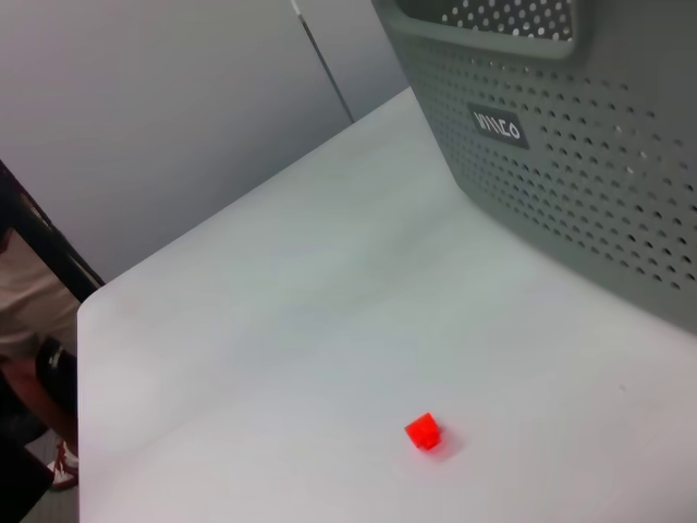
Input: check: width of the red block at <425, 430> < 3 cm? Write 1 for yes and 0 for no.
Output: 1
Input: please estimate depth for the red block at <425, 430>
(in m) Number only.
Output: 0.349
